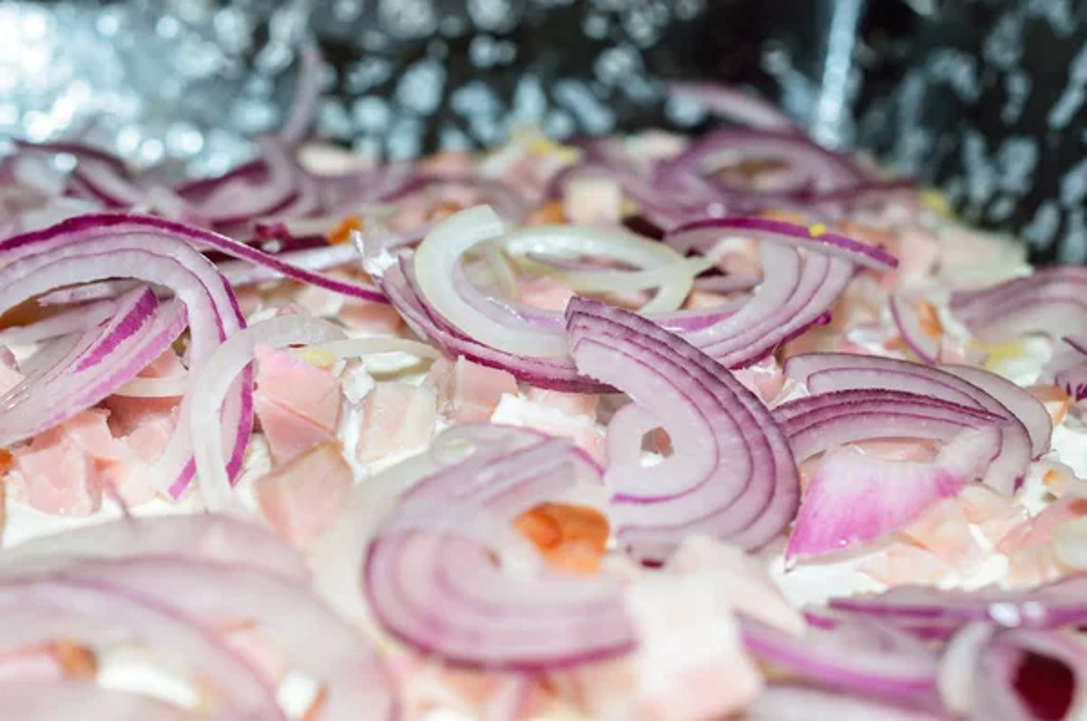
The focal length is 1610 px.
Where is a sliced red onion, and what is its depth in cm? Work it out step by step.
Location: (484, 586)
Opposite edges: (397, 508), (613, 654)
Apparent size = √((613 − 397)² + (654 − 508)²) = 261 px
Physical size ≈ 3.9 cm
Depth = focal length × physical size / apparent size = 1610 × 3.9 / 261 = 24.1 cm
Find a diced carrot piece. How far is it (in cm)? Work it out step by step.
Location: (566, 535)
Opposite edges: (520, 517), (604, 549)
Apparent size = √((604 − 520)² + (549 − 517)²) = 90 px
Physical size ≈ 1.5 cm
Depth = focal length × physical size / apparent size = 1610 × 1.5 / 90 = 26.8 cm
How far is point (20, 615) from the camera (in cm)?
23.9
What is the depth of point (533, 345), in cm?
30.1
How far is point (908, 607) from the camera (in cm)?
25.6
